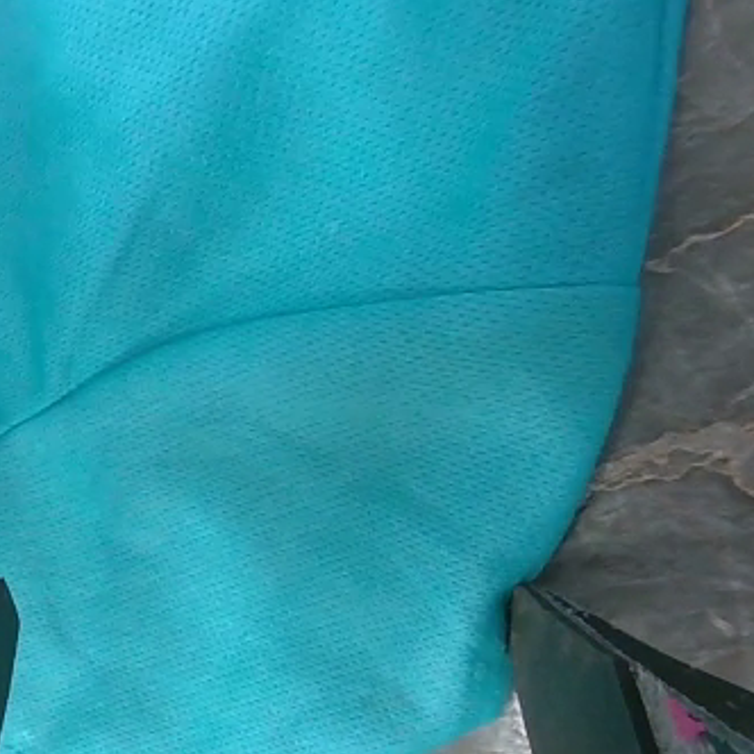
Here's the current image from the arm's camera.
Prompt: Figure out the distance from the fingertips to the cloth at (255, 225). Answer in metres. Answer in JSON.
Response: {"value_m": 0.066}

